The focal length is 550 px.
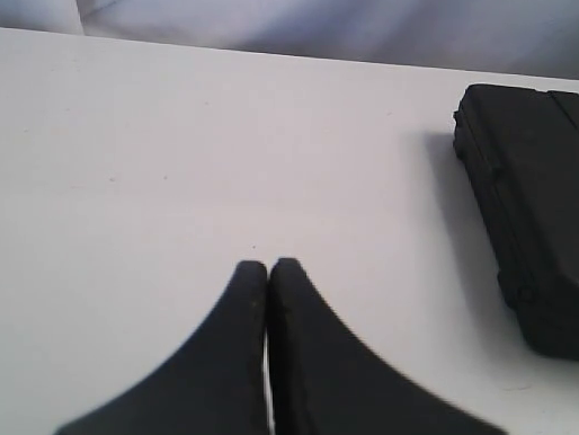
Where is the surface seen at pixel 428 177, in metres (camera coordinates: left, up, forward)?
(-0.119, 0.035, 0.480)

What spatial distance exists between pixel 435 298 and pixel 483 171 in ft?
0.387

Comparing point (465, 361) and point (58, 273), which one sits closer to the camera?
point (465, 361)

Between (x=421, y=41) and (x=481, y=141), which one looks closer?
(x=481, y=141)

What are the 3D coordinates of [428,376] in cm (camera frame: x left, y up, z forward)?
(-7.7, -8.8, 32.4)

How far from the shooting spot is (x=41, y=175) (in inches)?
17.35

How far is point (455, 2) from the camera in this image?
0.803m

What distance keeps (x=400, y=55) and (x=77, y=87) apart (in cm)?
50.3

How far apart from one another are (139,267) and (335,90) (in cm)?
32.5

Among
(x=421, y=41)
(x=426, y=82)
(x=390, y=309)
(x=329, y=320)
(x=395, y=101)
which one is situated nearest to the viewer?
(x=329, y=320)

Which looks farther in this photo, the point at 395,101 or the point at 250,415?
the point at 395,101

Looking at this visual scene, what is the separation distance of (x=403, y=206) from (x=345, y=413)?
392 mm

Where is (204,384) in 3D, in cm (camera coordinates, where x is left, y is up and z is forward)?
(1.0, -2.0, 7.0)

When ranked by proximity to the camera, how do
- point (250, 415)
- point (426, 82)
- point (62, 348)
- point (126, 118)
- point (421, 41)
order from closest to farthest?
1. point (250, 415)
2. point (62, 348)
3. point (126, 118)
4. point (426, 82)
5. point (421, 41)

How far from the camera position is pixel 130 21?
0.827m

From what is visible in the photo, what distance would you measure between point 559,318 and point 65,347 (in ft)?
0.902

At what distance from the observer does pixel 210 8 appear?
2.614 feet

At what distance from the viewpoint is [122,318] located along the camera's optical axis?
0.337 m

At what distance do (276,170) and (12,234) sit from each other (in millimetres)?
209

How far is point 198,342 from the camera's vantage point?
0.083 m

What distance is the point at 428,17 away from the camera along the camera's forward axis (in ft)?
2.680

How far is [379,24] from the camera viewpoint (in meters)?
0.820

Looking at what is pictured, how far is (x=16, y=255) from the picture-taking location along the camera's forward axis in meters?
0.370
